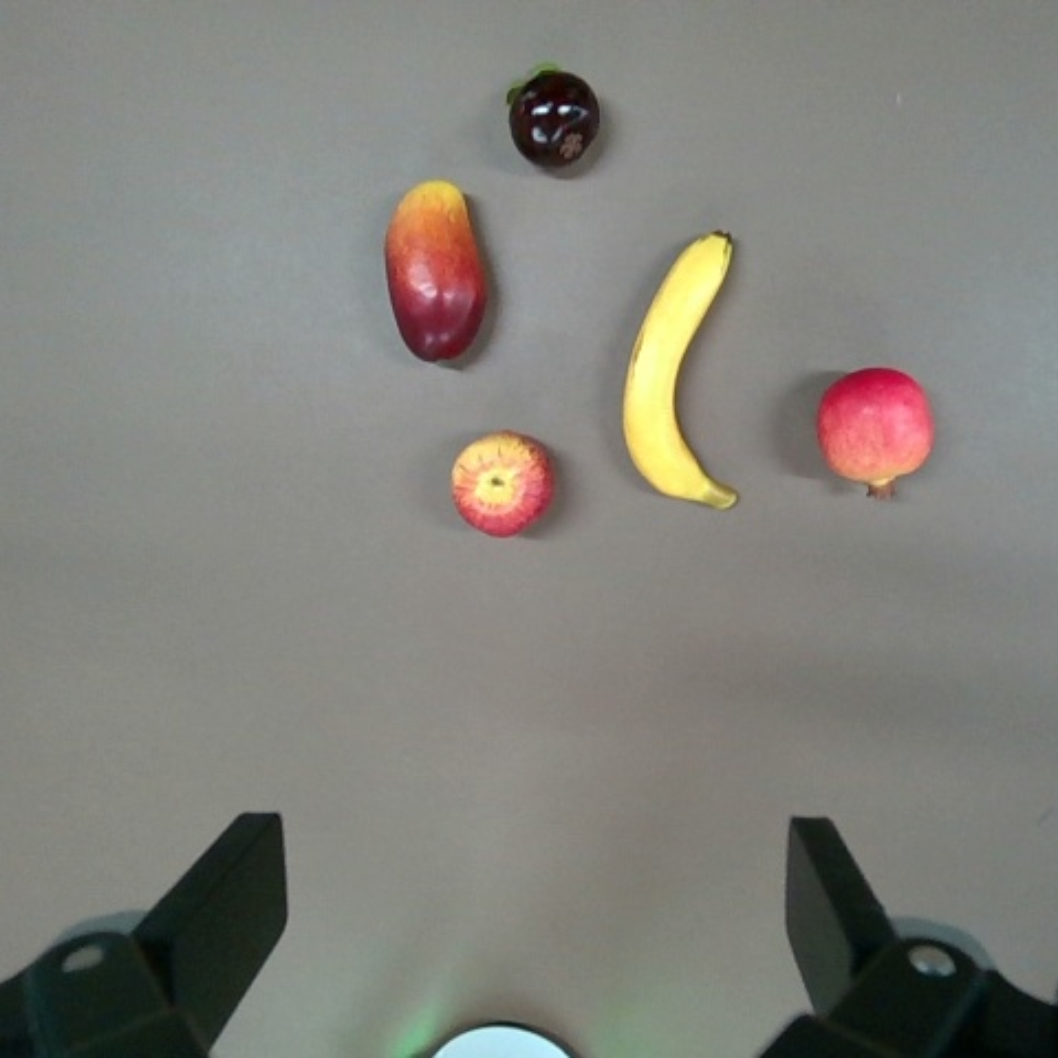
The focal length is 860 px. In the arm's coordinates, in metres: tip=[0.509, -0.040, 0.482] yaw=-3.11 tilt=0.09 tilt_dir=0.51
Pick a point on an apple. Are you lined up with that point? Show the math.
Apple: pixel (501, 479)
Where the gripper would land: (626, 537)
Error right in the picture ≈ -0.084 m
Error up in the picture ≈ 0.049 m
Picture right, in the arm's axes = (cos(yaw), sin(yaw)) = (cos(-3.11), sin(-3.11)) = (-1.000, -0.032)
Picture up, in the arm's axes = (-sin(yaw), cos(yaw)) = (0.032, -1.000)
Move = error right · picture right + error up · picture up = -0.084 · (-1.000, -0.032) + 0.049 · (0.032, -1.000) = (0.086, -0.046) m
Target = tip + move = (0.509, -0.040) + (0.086, -0.046) = (0.595, -0.086) m
Distance to move = √(0.086² + (-0.046)²) = 0.098 m
Lined up (within 0.02 m)? 0.098 ≥ 0.02, so no
